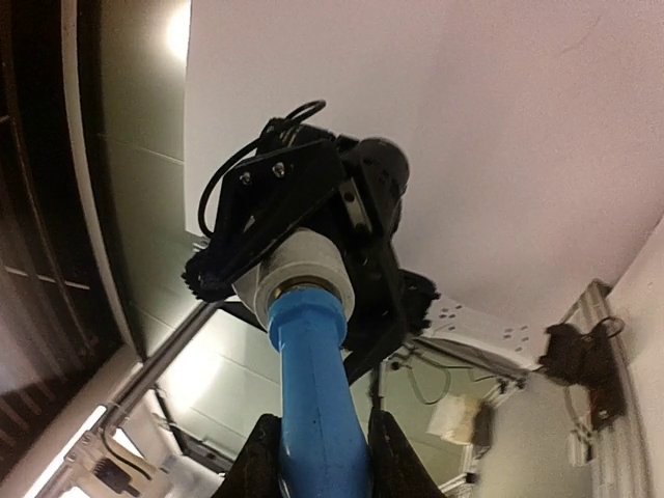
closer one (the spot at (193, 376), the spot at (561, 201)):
the spot at (561, 201)
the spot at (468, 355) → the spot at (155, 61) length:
138 cm
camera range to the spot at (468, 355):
76 cm
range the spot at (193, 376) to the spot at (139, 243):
102 cm
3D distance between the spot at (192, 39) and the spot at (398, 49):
42 cm
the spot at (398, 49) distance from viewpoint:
50 cm
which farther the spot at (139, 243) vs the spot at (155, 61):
the spot at (139, 243)
